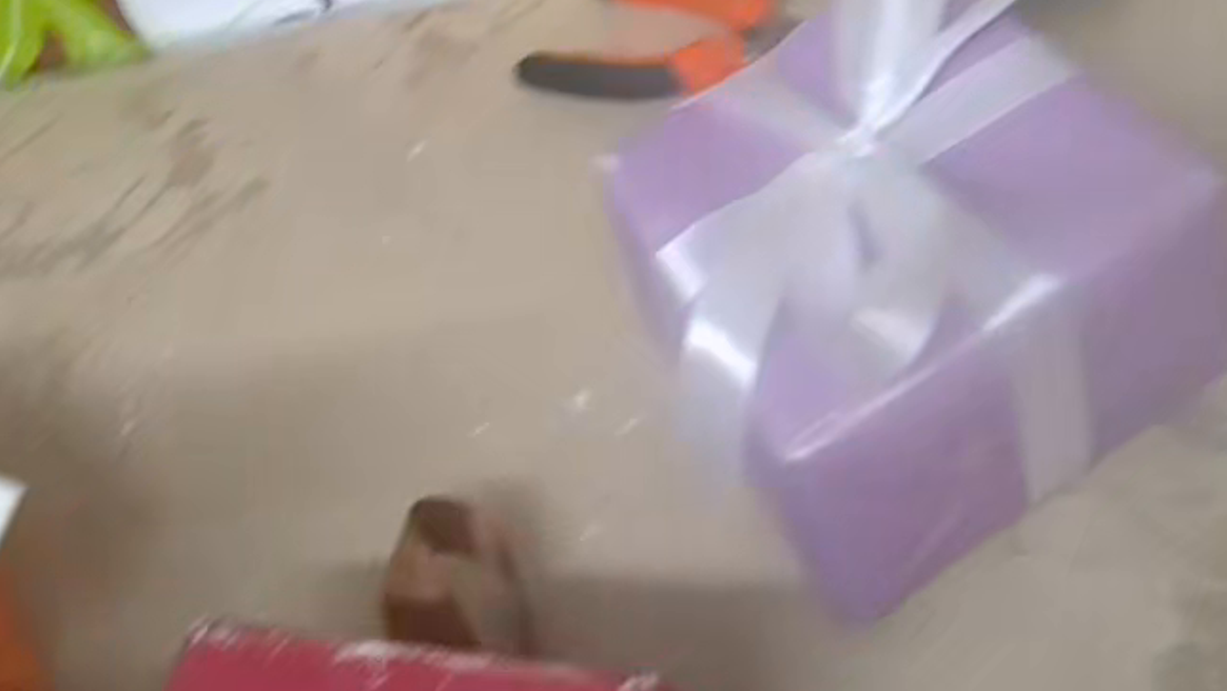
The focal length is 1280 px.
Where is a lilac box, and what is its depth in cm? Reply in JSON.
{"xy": [973, 324], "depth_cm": 31.4}
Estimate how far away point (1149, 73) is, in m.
0.456
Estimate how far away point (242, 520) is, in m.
0.452
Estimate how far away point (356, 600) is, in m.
0.415
